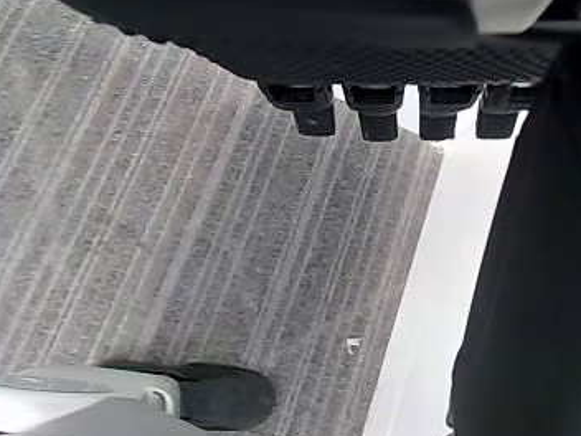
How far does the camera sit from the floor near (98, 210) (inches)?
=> 24.2 in.
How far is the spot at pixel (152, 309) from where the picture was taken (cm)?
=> 60.2 cm.
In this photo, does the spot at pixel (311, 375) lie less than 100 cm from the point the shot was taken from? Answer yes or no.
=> Yes.
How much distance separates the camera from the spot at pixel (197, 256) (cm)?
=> 61.6 cm.
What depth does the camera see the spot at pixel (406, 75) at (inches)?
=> 3.1 in.
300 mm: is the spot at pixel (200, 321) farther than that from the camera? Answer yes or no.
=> Yes.
